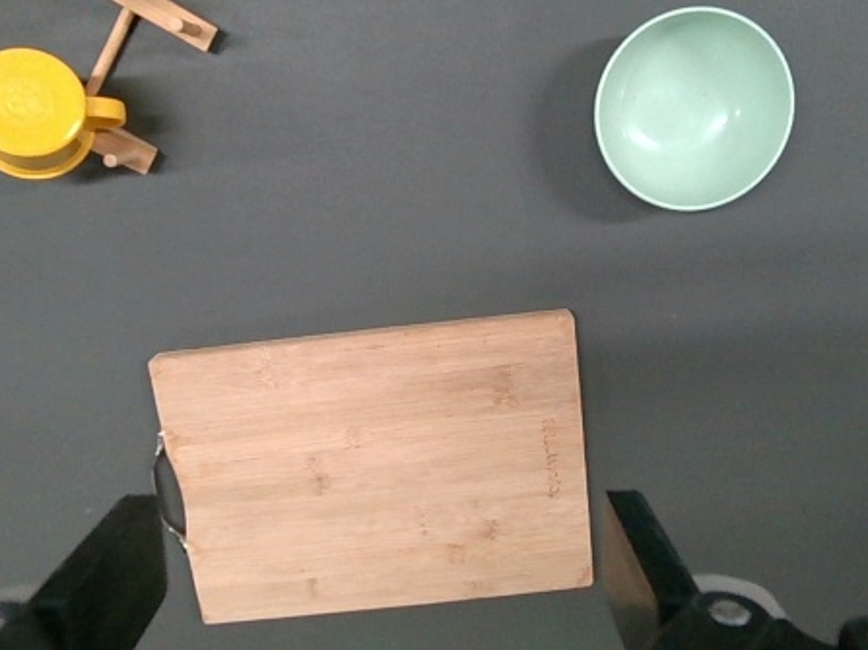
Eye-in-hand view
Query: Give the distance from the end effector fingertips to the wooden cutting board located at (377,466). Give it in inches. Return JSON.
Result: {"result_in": 17.7}
